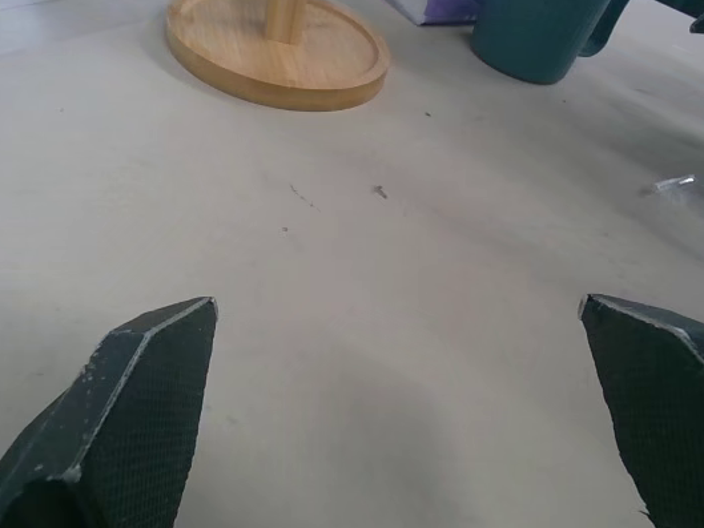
Input: Compare the depth of the surface at (x=344, y=426) and the surface at (x=205, y=342). Which is farther? Answer in a sentence.
Output: The surface at (x=344, y=426) is farther.
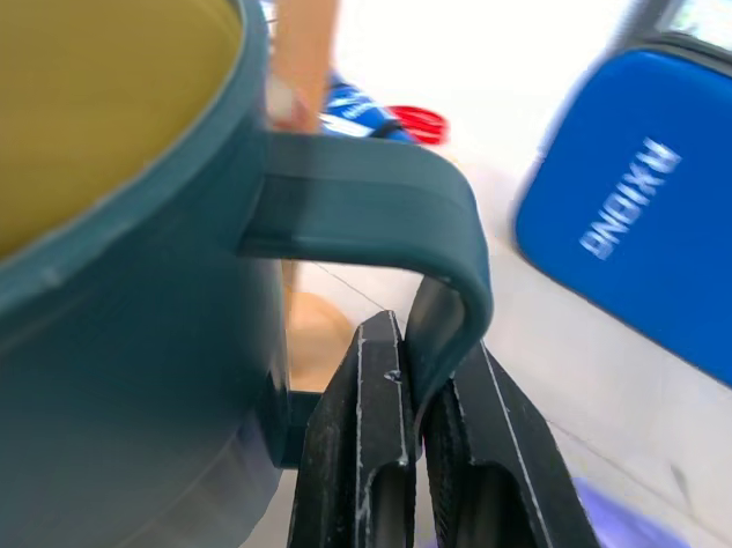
Input: Compare the depth of the surface at (x=470, y=390) and the surface at (x=82, y=286). Which is farther? Answer in a sentence.
Output: The surface at (x=470, y=390) is farther.
